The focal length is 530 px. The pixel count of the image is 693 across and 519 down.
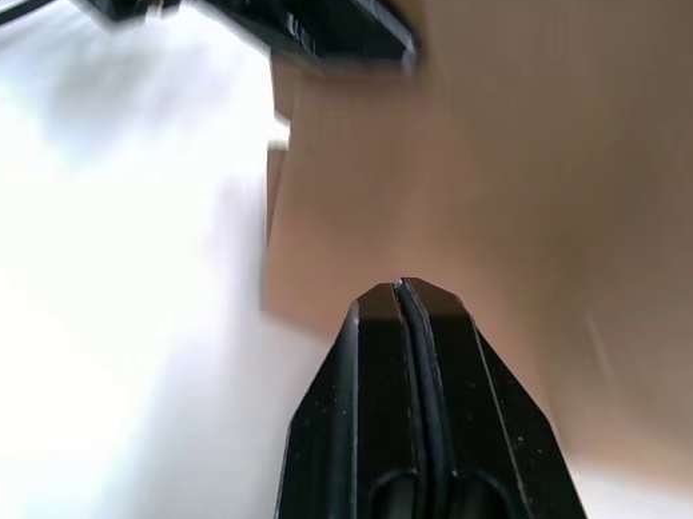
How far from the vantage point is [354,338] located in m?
0.070

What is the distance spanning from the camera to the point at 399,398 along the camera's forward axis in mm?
62

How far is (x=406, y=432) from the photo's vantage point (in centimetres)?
5.8

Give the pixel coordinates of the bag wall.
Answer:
(584, 166)

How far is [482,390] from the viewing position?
6.3 cm

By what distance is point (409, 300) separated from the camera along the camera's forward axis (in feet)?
0.256

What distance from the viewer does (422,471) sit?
5.7 cm

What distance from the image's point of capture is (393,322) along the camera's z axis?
72 mm
